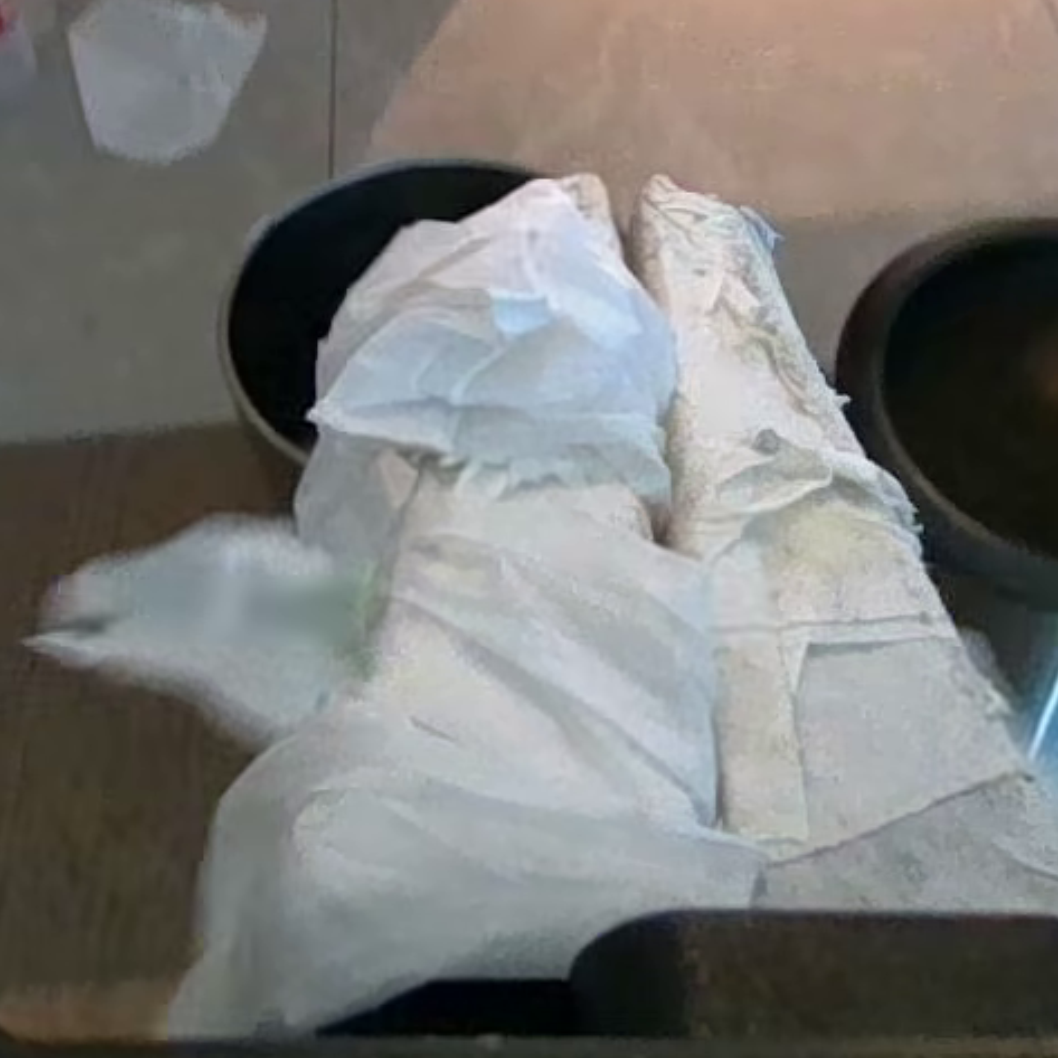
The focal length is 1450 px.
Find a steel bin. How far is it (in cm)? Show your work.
Location: (280, 285)
Edge pixels: (234, 398), (430, 160)
Apparent size = sqrt((430 - 234)**2 + (398 - 160)**2) = 308 px
Physical size ~ 15.4 cm
Distance from the camera = focal length * physical size / apparent size = 1450 * 15.4 / 308 = 72.5 cm
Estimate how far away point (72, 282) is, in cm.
108.6
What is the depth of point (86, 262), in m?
1.100
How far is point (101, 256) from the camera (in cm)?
110.2
